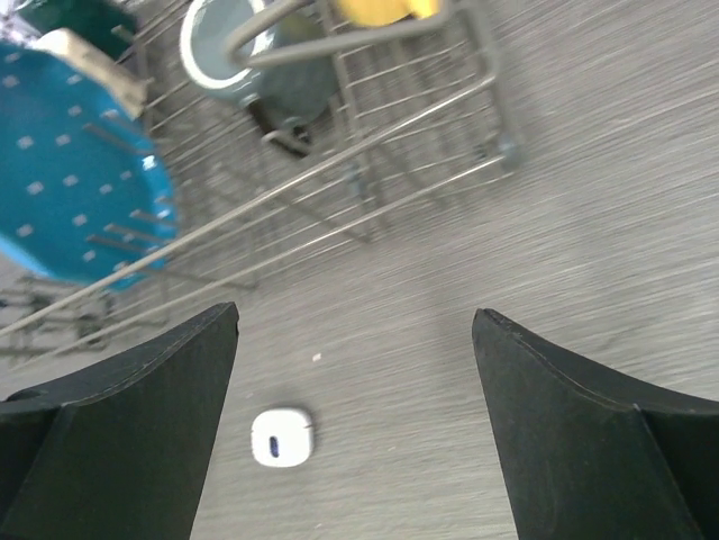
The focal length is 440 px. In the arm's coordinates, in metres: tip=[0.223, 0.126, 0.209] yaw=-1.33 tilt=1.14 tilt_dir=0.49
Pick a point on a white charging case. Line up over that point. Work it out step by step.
White charging case: pixel (283, 443)
Spot straight below the gripper: (485, 342)
Gap right in the image ≈ -0.158 m
Gap up in the image ≈ -0.081 m
Image right, in the arm's axes = (cos(yaw), sin(yaw)) = (cos(-1.33), sin(-1.33)) = (0.238, -0.971)
Image up, in the arm's axes = (-sin(yaw), cos(yaw)) = (0.971, 0.238)
Move = gap right × image right + gap up × image up = -0.158 × (0.238, -0.971) + (-0.081) × (0.971, 0.238) = (-0.116, 0.134) m
New position = tip + move = (0.223, 0.126) + (-0.116, 0.134) = (0.107, 0.260) m
Distance to move = √((-0.116)² + 0.134²) = 0.177 m
Lined up already (within 0.02 m)? 0.177 ≥ 0.02, so no
